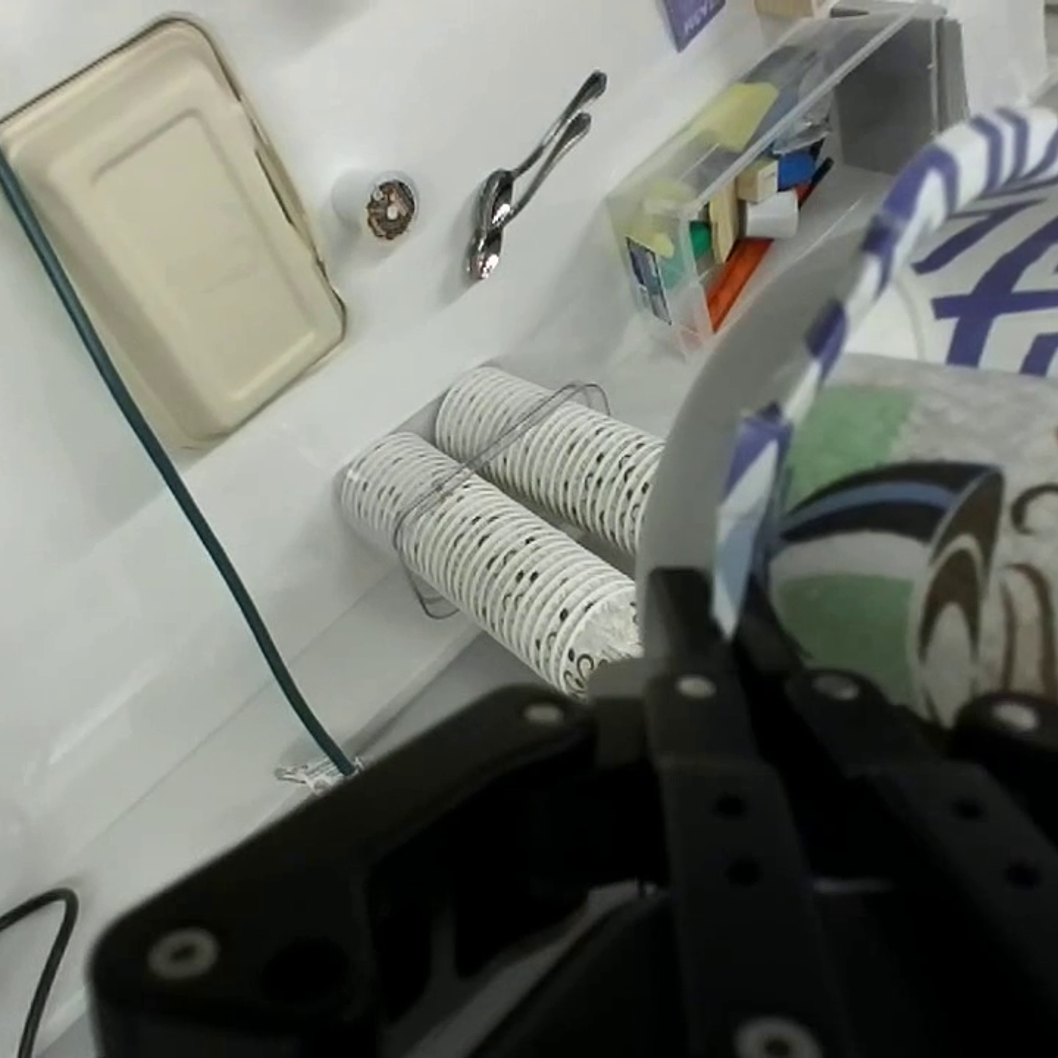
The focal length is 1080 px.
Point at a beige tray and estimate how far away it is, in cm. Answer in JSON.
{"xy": [185, 235], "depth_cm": 61.6}
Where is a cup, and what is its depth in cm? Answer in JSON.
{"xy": [1008, 256], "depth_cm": 21.2}
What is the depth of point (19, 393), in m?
0.664
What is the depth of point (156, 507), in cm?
76.3
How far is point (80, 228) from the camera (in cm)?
57.5
